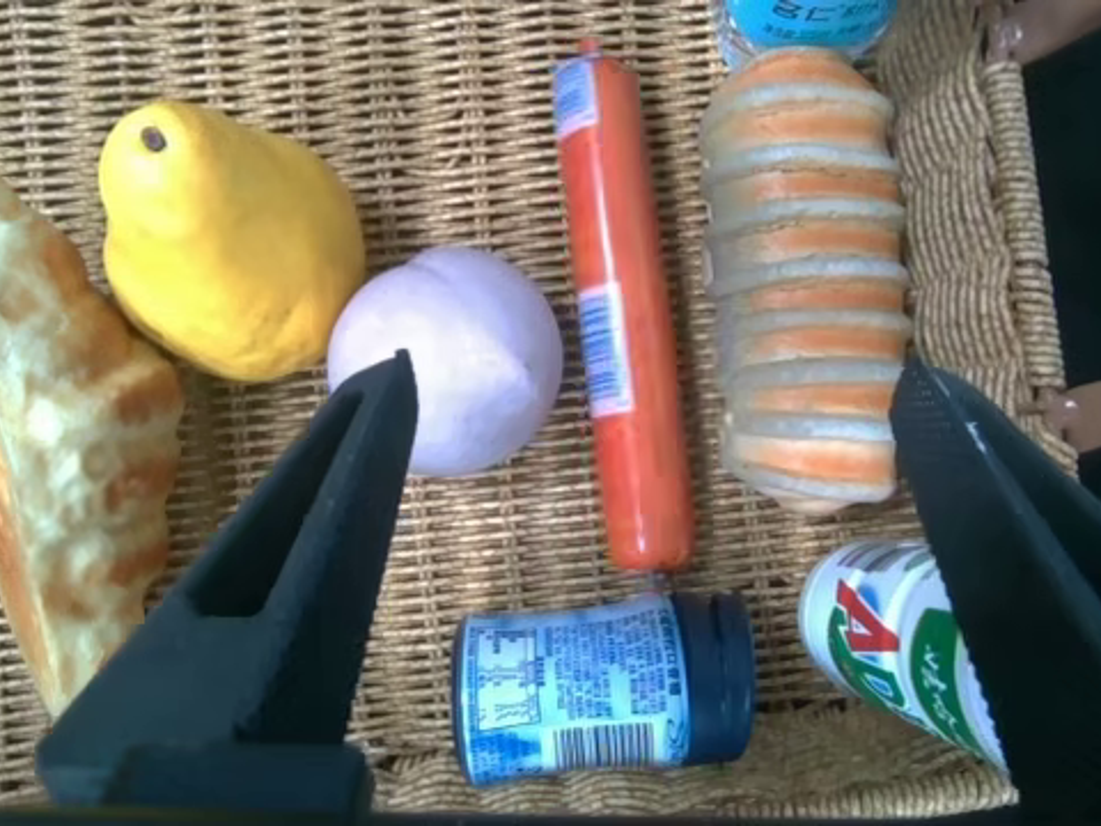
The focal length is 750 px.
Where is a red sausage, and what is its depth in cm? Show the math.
Pixel: (622, 310)
Edge pixels: (578, 311), (667, 301)
Span in the image = √((667 - 578)² + (311 - 301)²) = 90 px
Real span ≈ 2.8 cm
Depth = focal length × real span / span in the image = 750 × 2.8 / 90 = 23.3 cm
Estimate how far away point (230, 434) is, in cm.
25.0
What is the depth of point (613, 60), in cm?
23.7
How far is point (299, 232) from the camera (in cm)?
20.0
